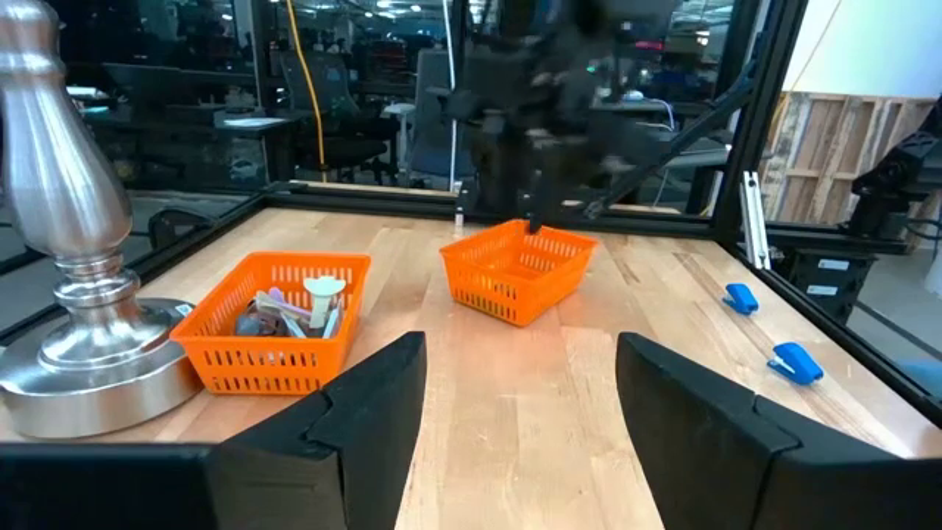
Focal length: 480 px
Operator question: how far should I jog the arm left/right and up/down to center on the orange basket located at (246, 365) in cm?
17.0 to the left / 12.0 down
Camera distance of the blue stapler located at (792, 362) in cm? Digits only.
41.6
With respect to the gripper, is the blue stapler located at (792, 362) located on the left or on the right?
right
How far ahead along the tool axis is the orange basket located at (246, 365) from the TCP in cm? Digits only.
19.1
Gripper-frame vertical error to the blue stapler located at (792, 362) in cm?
16.4 down
